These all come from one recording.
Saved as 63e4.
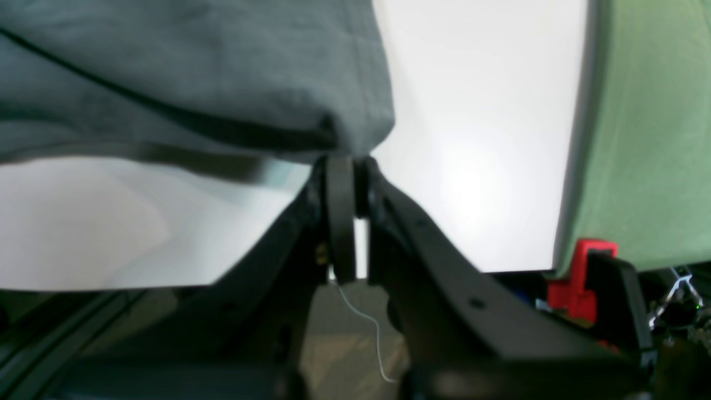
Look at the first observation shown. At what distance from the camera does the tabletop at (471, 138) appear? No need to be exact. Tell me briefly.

The tabletop at (471, 138) sits about 19 cm away.

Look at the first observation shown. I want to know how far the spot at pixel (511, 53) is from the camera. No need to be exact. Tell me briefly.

It's 18 cm away.

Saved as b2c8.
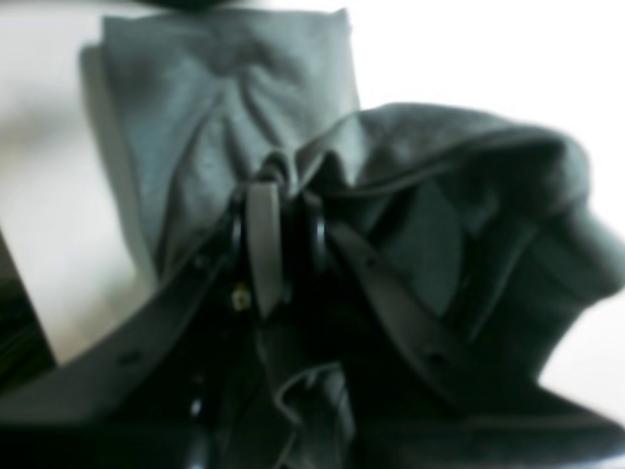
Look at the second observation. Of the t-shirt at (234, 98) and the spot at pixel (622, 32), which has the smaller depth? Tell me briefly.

Going with the t-shirt at (234, 98).

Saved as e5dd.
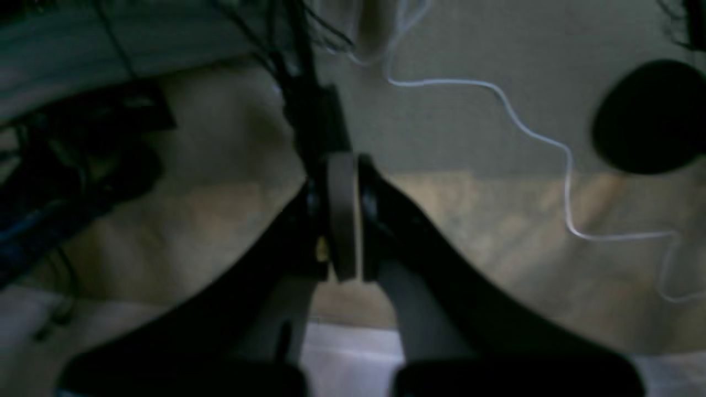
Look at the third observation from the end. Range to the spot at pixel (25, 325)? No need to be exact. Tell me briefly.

Roughly 32 cm.

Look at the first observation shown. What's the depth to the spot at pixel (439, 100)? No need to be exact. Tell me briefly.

It's about 18 cm away.

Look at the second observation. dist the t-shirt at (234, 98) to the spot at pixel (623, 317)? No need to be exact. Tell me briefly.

I get 33 cm.

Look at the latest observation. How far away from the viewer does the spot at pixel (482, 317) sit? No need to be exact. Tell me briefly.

The spot at pixel (482, 317) sits about 5 cm away.

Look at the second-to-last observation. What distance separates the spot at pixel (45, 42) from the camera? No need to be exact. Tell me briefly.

It's roughly 15 cm from the lens.

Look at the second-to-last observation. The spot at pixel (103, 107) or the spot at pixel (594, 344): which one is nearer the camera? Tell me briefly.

The nearer one is the spot at pixel (103, 107).

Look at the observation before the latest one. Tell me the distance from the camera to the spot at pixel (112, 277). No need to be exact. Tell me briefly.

Roughly 17 cm.

